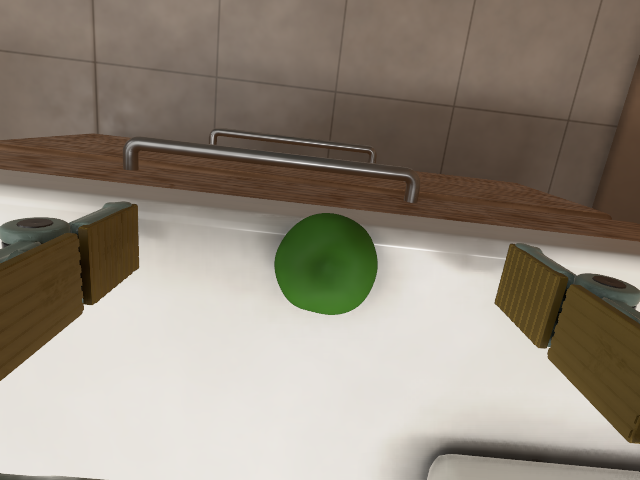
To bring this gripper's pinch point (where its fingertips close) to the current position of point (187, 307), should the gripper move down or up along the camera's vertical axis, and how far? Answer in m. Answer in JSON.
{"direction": "down", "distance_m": 0.033}

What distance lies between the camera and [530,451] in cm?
27.4

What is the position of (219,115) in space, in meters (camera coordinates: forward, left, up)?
(1.050, 0.257, 0.318)

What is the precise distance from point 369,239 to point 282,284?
0.050 metres

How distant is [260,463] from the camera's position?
0.277 m

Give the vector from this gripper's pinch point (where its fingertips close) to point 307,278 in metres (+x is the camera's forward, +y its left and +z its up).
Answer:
(0.002, 0.008, -0.012)

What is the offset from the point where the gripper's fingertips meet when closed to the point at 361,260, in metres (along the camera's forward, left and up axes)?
(0.002, -0.019, -0.003)

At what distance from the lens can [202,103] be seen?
1041mm

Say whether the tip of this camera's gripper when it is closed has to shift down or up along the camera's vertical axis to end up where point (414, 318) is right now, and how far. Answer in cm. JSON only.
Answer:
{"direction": "down", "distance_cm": 4.0}

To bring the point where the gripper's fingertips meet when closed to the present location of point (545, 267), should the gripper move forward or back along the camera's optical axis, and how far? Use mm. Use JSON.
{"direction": "back", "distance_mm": 32}

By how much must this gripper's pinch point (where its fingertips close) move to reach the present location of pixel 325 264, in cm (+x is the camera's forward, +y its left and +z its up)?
(0.6, -0.1, -0.5)

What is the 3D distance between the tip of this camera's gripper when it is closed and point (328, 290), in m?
0.019

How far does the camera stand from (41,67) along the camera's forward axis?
1.016m

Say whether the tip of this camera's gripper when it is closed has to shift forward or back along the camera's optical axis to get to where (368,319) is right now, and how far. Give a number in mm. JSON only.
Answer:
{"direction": "forward", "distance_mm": 46}

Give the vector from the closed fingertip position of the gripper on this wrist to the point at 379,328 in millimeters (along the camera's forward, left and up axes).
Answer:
(48, -34, -46)

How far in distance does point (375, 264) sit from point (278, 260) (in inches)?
1.96

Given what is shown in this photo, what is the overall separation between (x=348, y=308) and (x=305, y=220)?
0.050 meters

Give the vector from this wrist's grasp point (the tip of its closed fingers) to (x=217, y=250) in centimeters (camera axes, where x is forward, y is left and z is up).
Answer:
(3.3, 6.0, 0.1)

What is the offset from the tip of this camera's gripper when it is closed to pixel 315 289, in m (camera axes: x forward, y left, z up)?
(0.004, 0.004, -0.017)

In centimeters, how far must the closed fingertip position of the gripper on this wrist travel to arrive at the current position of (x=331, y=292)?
2.0
